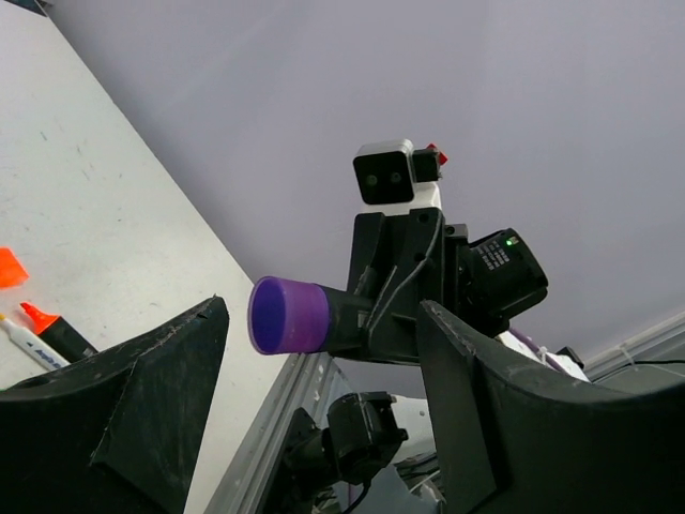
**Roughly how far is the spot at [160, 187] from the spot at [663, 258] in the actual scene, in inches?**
Around 32.1 in.

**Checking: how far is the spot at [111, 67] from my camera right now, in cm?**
Close to 71.2 cm.

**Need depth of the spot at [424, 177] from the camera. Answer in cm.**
30.8 cm from the camera.

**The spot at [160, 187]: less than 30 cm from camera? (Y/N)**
N.

